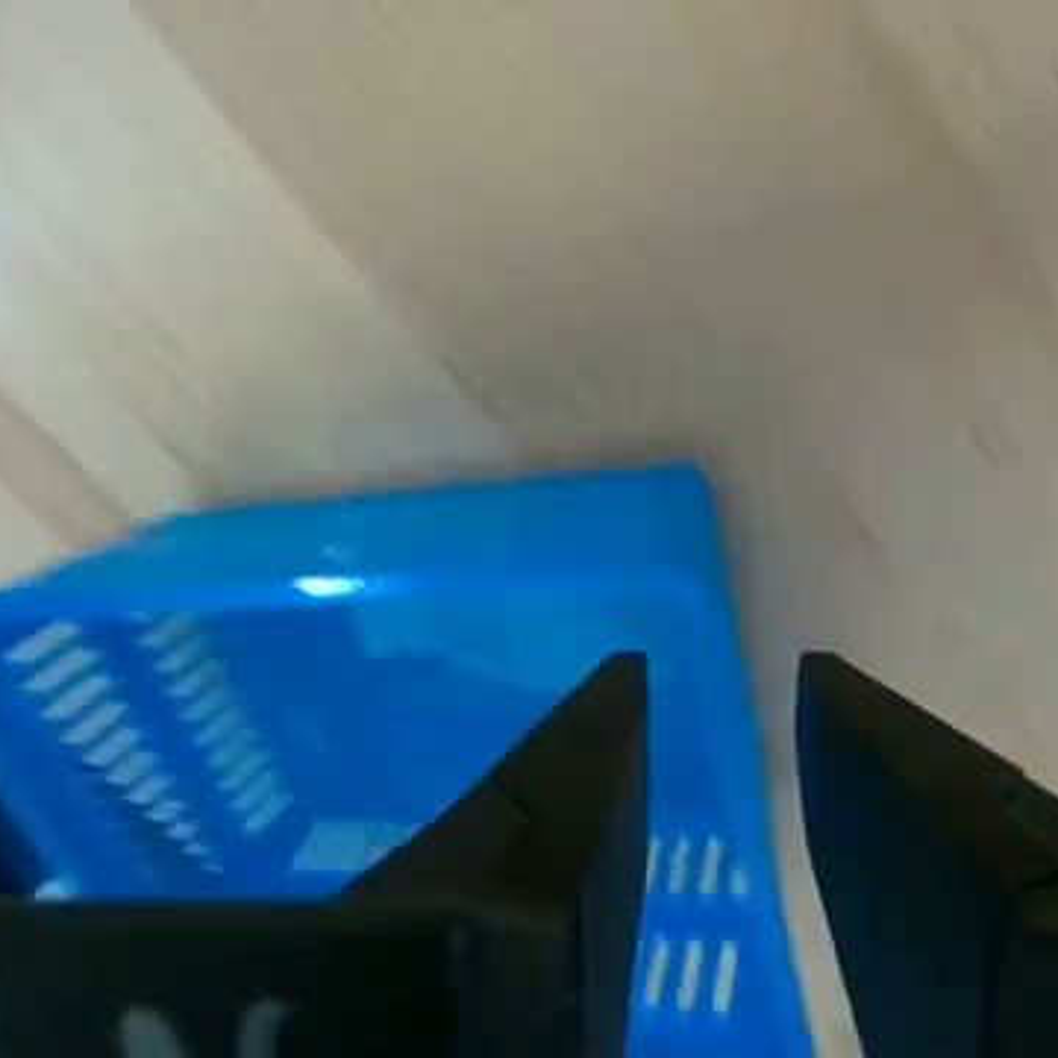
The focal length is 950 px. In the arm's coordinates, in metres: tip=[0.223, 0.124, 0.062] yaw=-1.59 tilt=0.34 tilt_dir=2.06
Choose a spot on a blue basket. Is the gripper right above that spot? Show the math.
Blue basket: pixel (230, 695)
Where the gripper would land: (824, 447)
Gap right in the picture ≈ -0.126 m
Gap up in the picture ≈ -0.070 m
Picture right, in the arm's axes = (cos(yaw), sin(yaw)) = (cos(-1.59), sin(-1.59)) = (-0.019, -1.000)
Picture up, in the arm's axes = (-sin(yaw), cos(yaw)) = (1.000, -0.019)
Move = gap right × picture right + gap up × picture up = -0.126 × (-0.019, -1.000) + (-0.070) × (1.000, -0.019) = (-0.068, 0.127) m
Goal = tip + move = (0.223, 0.124) + (-0.068, 0.127) = (0.155, 0.251) m
Distance to move = √((-0.068)² + 0.127²) = 0.144 m
Lined up (within 0.02 m)? 0.144 ≥ 0.02, so no
